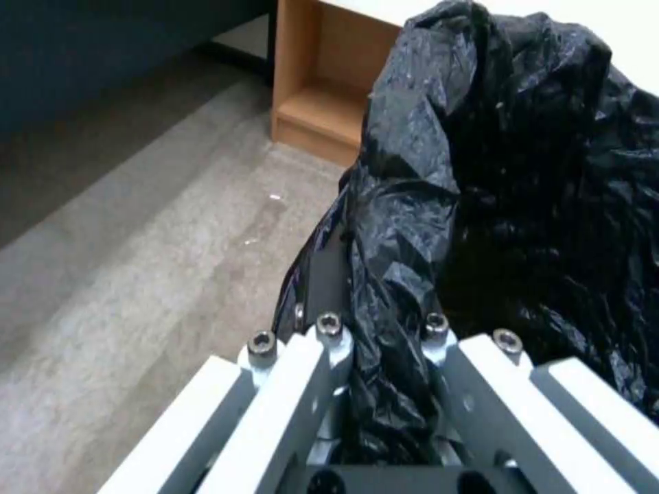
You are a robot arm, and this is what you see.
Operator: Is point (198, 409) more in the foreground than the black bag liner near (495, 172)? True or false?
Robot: True.
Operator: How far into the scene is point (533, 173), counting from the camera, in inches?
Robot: 7.4 inches.
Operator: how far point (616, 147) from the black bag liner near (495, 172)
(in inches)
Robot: 2.5 inches.
